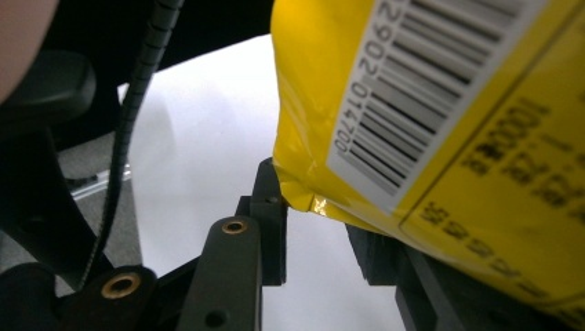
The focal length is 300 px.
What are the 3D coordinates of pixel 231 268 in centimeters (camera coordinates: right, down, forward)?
(-1.2, 2.1, 6.1)

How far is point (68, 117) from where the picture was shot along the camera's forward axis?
216 mm

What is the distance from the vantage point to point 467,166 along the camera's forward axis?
2.15 inches

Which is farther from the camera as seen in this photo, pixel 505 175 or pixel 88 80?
pixel 88 80

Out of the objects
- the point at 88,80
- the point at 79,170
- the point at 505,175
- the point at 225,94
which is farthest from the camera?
the point at 79,170

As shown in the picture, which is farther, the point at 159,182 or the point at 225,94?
the point at 225,94

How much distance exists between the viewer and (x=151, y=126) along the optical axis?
0.980 ft

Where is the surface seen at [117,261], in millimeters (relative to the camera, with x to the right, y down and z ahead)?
(-543, 301, 931)

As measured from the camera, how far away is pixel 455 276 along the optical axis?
0.061 meters

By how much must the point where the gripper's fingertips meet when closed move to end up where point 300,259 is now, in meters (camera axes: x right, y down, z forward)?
(-0.003, 0.056, 0.085)

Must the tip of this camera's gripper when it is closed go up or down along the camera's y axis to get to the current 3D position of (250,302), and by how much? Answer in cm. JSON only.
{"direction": "down", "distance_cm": 1.8}

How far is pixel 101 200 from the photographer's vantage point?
103.3cm

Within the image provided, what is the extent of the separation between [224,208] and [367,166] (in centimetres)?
18.5

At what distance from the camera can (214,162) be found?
0.259 meters

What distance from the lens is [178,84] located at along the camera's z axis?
331 mm

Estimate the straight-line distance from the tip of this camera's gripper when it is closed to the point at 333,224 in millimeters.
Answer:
105

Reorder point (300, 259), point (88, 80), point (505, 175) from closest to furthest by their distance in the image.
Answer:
point (505, 175), point (300, 259), point (88, 80)

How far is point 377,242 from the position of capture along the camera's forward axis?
82 millimetres

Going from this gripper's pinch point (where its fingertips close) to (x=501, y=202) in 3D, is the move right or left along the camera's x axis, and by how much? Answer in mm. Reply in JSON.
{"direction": "right", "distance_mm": 30}

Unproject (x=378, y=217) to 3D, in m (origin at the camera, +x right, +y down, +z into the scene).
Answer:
(0.019, 0.011, 0.065)

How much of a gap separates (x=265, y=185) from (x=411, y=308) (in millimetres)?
51

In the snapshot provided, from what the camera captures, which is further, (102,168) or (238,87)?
(102,168)

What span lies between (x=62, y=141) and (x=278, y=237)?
1224 millimetres

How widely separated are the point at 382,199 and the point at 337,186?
0.012m

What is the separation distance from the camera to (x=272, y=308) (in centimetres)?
18.1

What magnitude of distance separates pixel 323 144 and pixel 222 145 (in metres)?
0.215

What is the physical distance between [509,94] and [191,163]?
0.247 m
